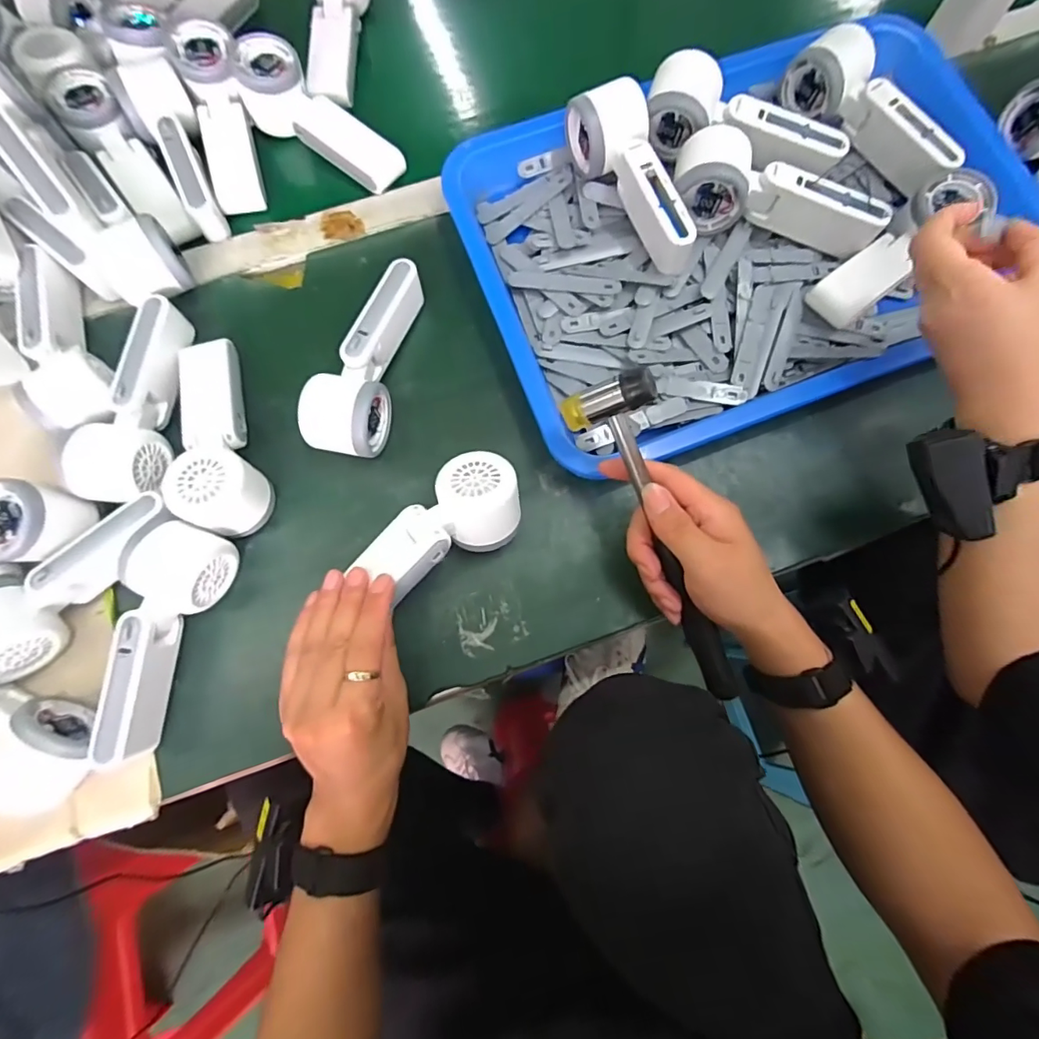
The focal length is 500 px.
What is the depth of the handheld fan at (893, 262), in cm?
39.9
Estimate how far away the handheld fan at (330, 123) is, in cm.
46.1
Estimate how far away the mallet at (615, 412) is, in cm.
35.0
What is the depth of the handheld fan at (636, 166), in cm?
40.7
